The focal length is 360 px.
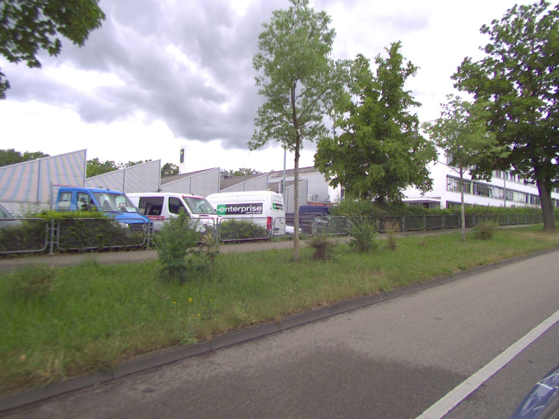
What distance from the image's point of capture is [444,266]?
8.22 meters

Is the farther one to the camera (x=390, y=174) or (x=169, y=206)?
(x=390, y=174)

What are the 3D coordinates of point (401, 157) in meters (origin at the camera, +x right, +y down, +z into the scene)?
(6.33, -2.63, 19.41)

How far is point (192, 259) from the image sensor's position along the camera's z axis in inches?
293

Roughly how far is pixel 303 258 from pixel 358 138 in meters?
13.0

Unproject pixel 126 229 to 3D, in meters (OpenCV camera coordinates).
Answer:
(-4.37, 0.55, 10.16)

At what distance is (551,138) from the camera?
19.6 m

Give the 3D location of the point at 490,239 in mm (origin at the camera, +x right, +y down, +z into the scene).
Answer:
(7952, 1098, 14330)

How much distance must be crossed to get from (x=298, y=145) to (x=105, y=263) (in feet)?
16.3

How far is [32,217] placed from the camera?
8.98 meters

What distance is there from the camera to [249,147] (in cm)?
845

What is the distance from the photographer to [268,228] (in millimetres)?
13909

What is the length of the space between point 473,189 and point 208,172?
4223 centimetres

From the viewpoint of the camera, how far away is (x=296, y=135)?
8530mm

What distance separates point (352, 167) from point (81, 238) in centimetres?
1552

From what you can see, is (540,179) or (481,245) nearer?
(481,245)

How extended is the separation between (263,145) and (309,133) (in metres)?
1.12

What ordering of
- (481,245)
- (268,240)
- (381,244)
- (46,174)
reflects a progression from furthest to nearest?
1. (46,174)
2. (268,240)
3. (481,245)
4. (381,244)

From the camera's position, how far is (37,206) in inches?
361

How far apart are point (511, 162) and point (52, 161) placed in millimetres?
41940

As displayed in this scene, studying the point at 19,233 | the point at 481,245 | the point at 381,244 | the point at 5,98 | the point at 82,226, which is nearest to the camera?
the point at 5,98

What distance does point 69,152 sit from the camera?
1556 inches

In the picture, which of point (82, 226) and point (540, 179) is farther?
point (540, 179)
